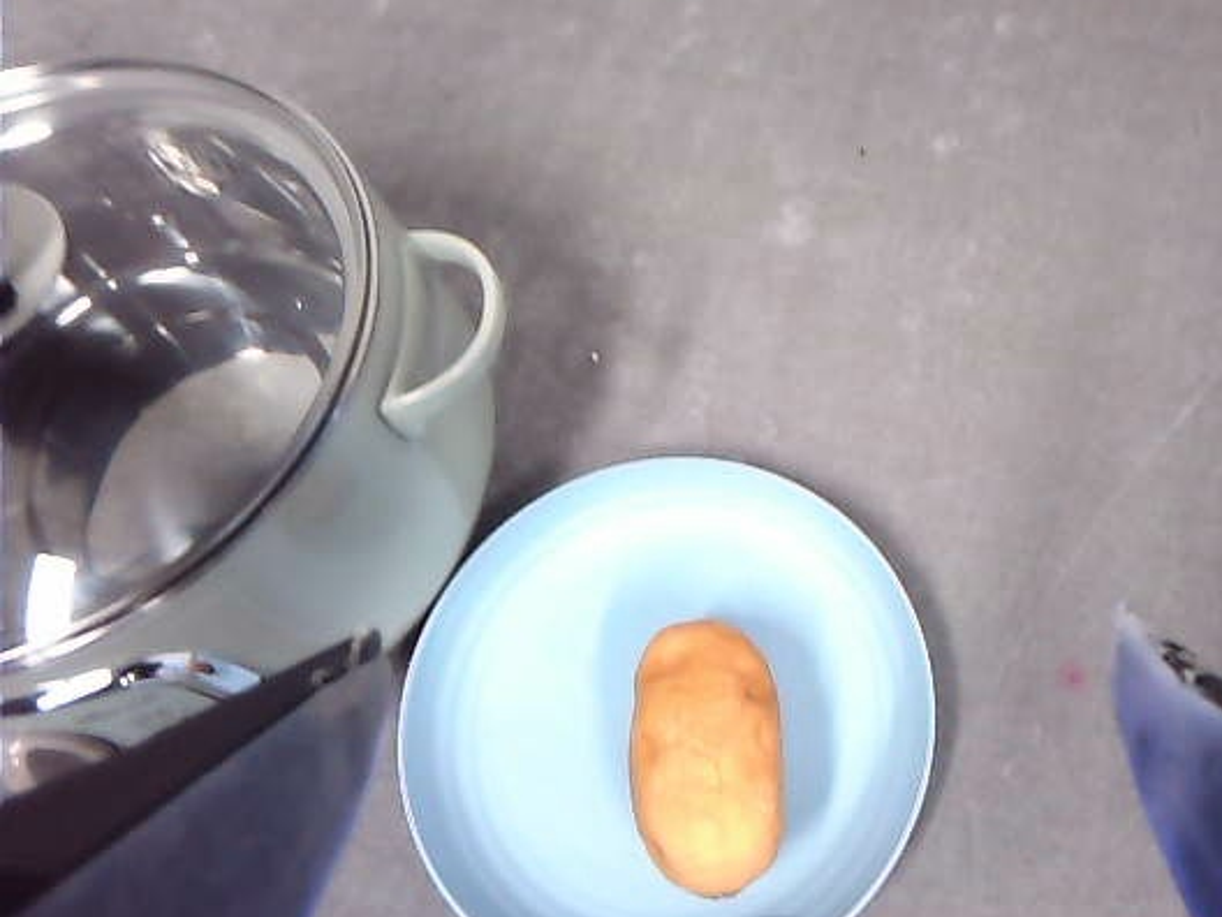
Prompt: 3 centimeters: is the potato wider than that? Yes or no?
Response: yes

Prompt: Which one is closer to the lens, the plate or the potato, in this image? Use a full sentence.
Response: Between the plate and the potato, the one closer to the camera is the potato.

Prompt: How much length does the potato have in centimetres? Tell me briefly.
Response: Along its longest axis, the potato measures 9.2 centimeters.

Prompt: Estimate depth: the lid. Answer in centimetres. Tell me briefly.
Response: The lid lies at roughly 45.8 centimeters from the camera.

